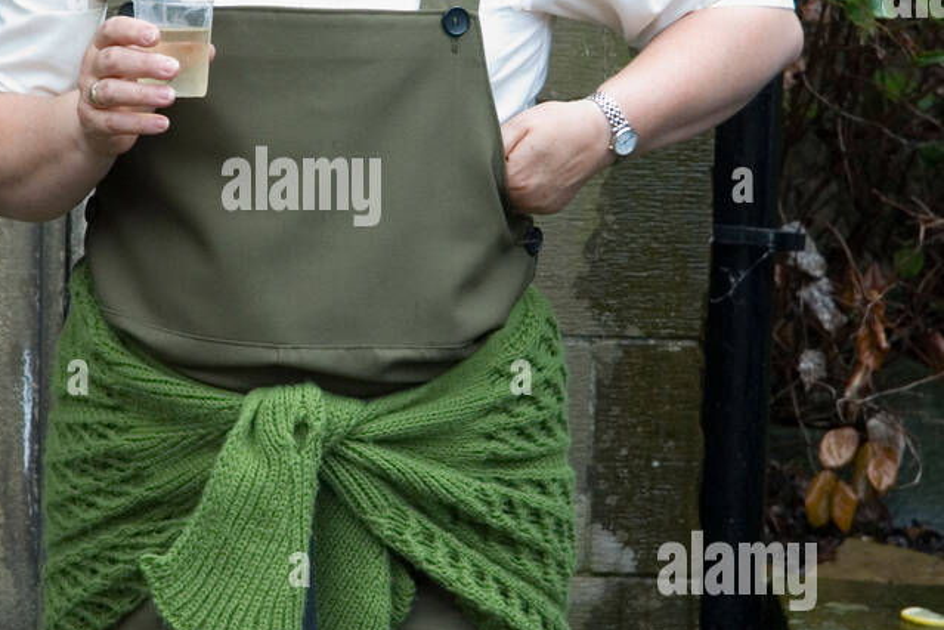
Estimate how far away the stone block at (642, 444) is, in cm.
719.1
